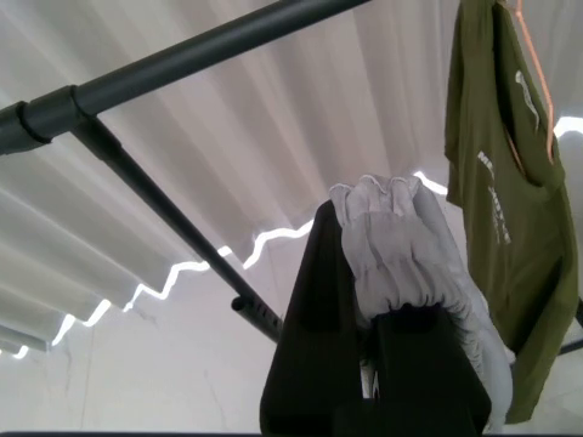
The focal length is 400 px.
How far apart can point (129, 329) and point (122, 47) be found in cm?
106.8

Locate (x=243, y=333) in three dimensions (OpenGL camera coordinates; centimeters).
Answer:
(-16.5, -40.2, -139.0)

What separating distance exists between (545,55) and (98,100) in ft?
4.325

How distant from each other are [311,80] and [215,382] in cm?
100.3

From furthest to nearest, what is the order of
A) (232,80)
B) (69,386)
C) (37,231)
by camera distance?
(69,386) → (37,231) → (232,80)

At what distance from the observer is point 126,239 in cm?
139.1

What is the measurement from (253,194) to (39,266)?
736 mm

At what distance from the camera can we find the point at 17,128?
315 millimetres

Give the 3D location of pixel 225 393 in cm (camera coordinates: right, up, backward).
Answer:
(-21.3, -57.1, -129.2)

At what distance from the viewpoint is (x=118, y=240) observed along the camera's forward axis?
1378mm

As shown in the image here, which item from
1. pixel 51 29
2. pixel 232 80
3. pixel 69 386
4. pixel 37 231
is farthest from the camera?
pixel 69 386

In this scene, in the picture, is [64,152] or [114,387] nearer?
[64,152]

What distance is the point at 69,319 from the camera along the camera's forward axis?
1.627 m

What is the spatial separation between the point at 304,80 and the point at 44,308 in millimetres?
1274

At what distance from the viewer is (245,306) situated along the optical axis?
62.0 cm

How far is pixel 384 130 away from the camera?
4.127ft

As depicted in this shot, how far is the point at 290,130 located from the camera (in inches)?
47.11

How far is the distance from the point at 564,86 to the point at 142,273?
1630 millimetres

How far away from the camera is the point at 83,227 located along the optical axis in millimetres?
1280

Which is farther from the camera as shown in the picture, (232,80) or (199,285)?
(199,285)

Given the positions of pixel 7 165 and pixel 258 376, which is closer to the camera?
pixel 7 165

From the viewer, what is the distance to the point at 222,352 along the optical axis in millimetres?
1378

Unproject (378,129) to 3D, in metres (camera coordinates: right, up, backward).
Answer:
(0.277, 0.283, -1.246)
